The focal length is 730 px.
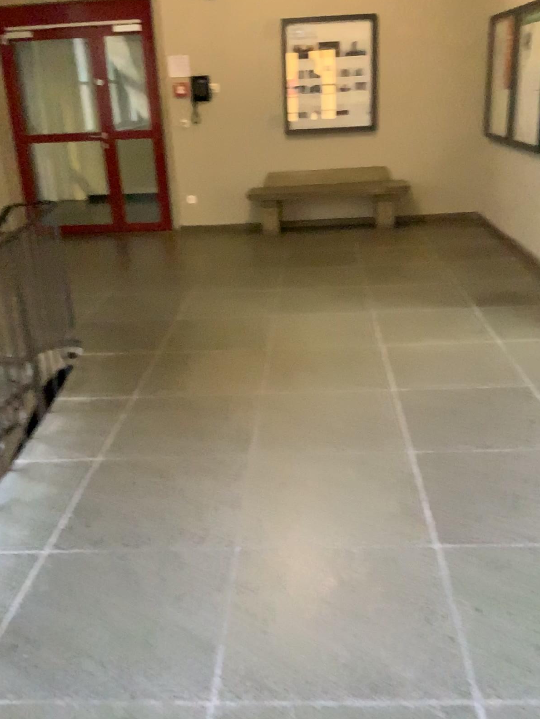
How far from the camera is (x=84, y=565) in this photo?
2507 millimetres

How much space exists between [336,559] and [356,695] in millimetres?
593

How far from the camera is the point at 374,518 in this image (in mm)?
2675

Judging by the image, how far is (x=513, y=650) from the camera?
6.63 feet

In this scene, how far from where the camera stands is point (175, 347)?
4.46m

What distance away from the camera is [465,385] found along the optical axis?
3711mm

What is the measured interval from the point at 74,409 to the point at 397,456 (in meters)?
1.68

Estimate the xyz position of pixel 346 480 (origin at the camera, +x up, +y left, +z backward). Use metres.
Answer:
(-0.49, -0.31, -2.93)

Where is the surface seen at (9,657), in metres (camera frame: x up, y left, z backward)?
(-0.86, 0.75, -2.11)

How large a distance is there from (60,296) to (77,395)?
0.59m

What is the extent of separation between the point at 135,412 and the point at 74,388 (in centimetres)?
53

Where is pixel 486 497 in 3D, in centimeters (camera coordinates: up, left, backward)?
(-52, -82, -275)

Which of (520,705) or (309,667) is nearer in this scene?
(520,705)

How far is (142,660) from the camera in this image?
81.3 inches

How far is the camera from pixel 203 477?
9.93ft

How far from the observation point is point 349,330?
15.1ft

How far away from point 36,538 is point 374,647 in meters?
1.30

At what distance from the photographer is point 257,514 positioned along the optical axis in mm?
2752

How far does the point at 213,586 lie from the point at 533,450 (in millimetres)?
1516
